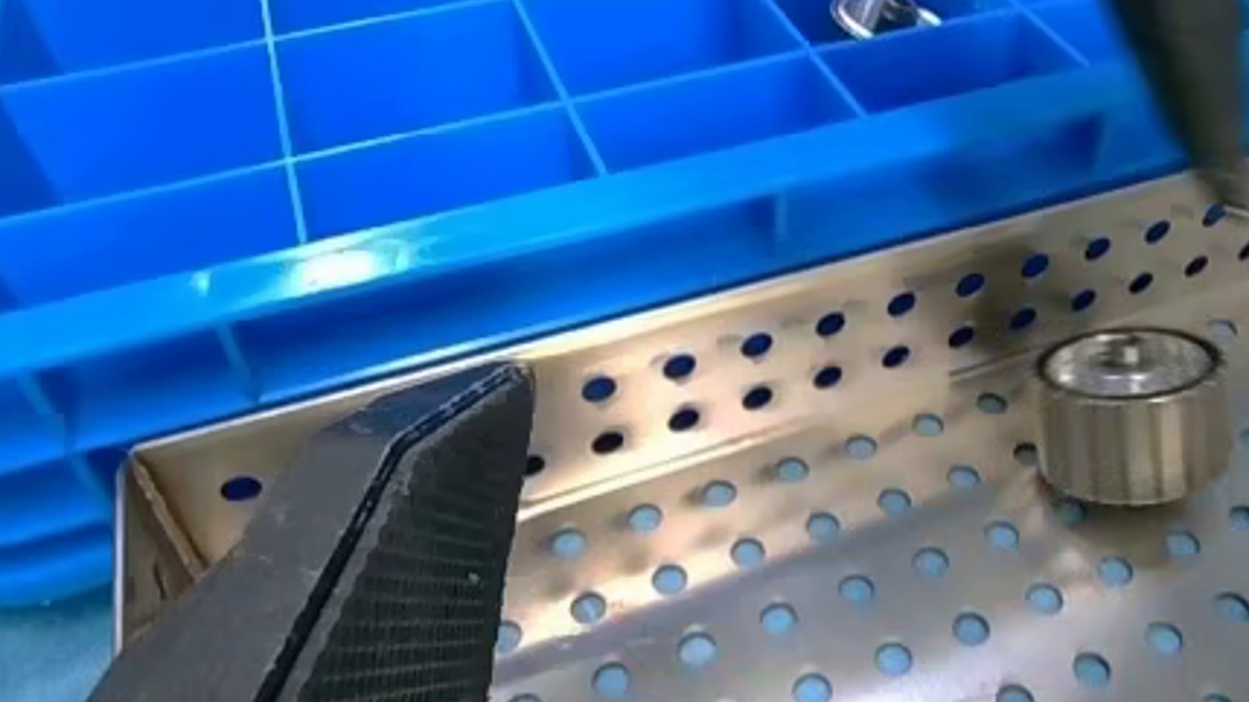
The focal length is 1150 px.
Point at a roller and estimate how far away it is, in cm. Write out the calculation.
Pixel: (1128, 409)
Opposite edges: (1040, 417), (1227, 417)
Span in the image = 1227 - 1040 = 187 px
Real span ≈ 3.3 cm
Depth = focal length * real span / span in the image = 1150 * 3.3 / 187 = 20.3 cm
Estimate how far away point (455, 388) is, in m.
0.089
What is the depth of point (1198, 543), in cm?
19.9
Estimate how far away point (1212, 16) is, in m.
0.154
